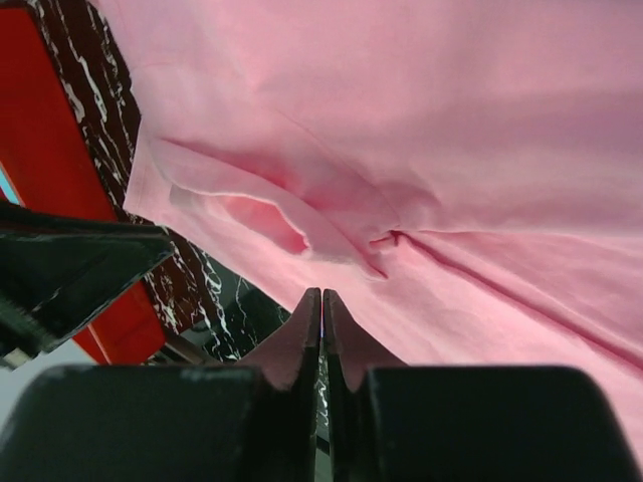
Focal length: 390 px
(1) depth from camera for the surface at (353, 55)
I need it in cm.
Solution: 16.9 centimetres or so.
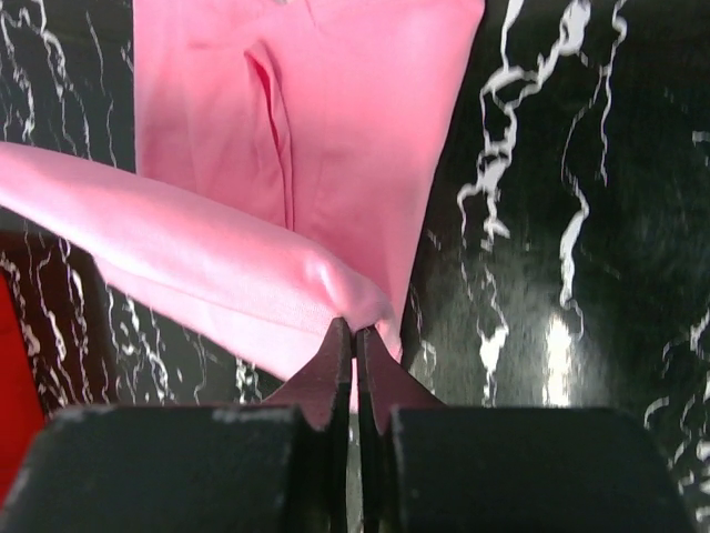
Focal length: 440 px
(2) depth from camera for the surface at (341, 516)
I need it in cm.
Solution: 7.1 centimetres or so.
